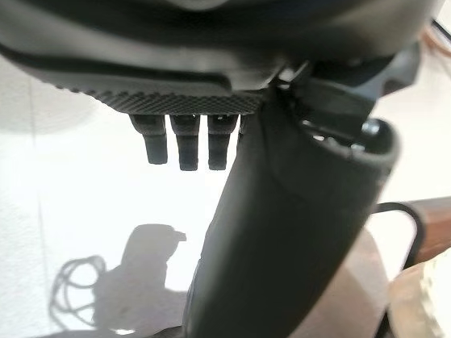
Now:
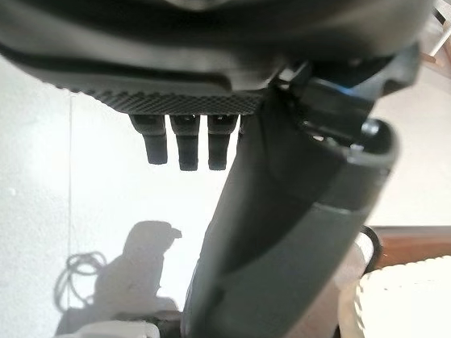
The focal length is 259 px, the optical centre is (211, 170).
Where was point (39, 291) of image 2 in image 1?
[15, 330]
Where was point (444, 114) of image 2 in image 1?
[436, 78]
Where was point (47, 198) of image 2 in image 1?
[13, 217]
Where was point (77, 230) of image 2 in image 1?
[54, 250]
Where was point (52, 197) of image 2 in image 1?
[20, 215]
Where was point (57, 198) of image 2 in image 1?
[26, 215]
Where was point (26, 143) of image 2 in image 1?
out of view
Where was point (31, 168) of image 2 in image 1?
out of view
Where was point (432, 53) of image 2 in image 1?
hidden
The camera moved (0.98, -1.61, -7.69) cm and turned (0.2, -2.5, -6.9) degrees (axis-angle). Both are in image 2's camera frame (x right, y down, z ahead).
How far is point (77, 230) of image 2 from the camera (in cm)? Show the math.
Same point in image 1: (54, 250)
Lens distortion: small
Without the rotation = (54, 250) rotated by (-0.2, 2.5, 6.9) degrees = (61, 231)
Shift in x = 61 - 77 = -16 px
Pixels from centre = 61 - 211 = -150 px
Depth = (focal length * move right - pixels from centre * move ahead) / shift = (259 * 0.98 - (-150) * (-7.69)) / (-16) = (253.82 - 1153.5) / (-16) = -899.68 / (-16) = 56.2 cm
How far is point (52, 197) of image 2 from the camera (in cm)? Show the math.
Same point in image 1: (20, 215)
Lens distortion: small
Without the rotation = (20, 215) rotated by (-0.2, 2.5, 6.9) degrees = (33, 193)
Shift in x = 33 - 52 = -19 px
Pixels from centre = 33 - 211 = -178 px
Depth = (focal length * move right - pixels from centre * move ahead) / shift = (259 * 0.98 - (-178) * (-7.69)) / (-19) = (253.82 - 1368.82) / (-19) = -1115 / (-19) = 58.7 cm
